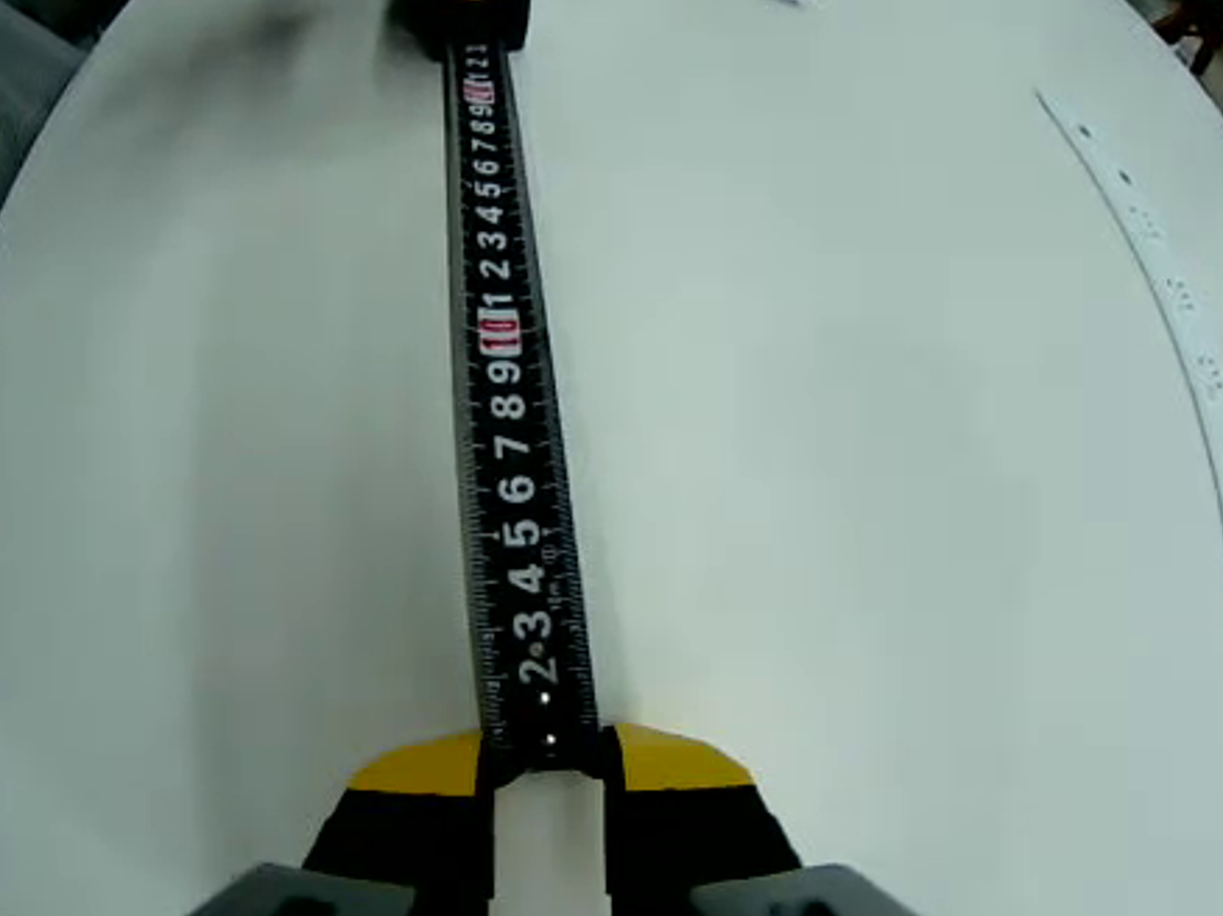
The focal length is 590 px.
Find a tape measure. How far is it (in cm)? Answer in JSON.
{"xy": [526, 599], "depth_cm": 11.2}
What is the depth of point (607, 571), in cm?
13.3
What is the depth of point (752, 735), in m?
0.121
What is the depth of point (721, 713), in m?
0.123
